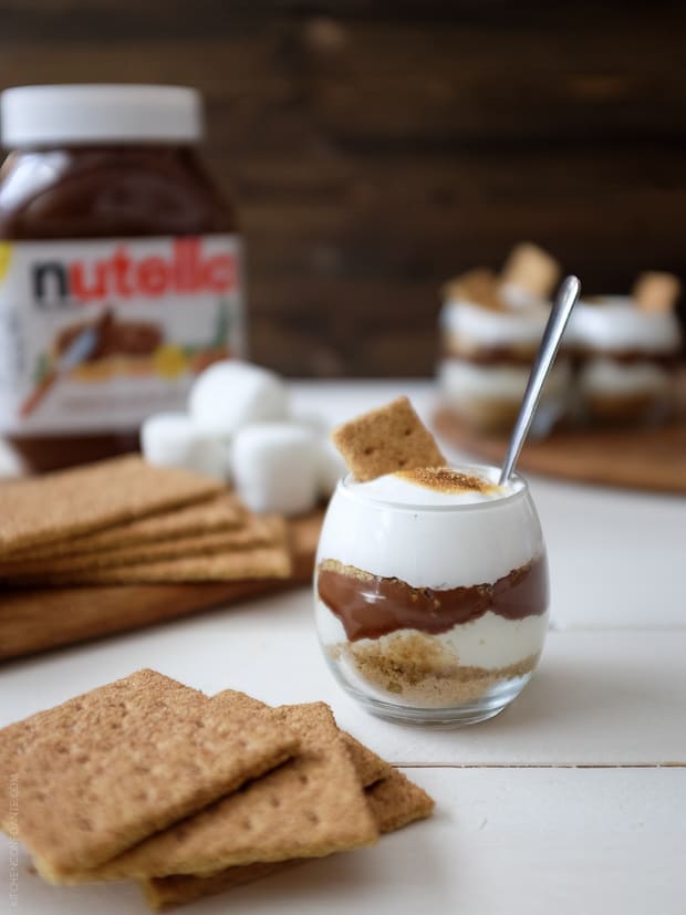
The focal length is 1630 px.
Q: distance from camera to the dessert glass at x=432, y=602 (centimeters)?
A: Somewhere near 42 centimeters.
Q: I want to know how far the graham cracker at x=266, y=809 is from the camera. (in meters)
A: It's about 0.37 meters away.
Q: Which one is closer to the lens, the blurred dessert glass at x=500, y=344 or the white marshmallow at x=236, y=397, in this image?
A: The white marshmallow is closer.
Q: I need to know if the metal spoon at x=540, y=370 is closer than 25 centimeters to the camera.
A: Nope.
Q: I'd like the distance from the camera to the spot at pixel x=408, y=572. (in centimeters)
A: 42 centimeters, roughly.
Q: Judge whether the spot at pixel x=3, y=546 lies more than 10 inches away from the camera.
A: Yep.
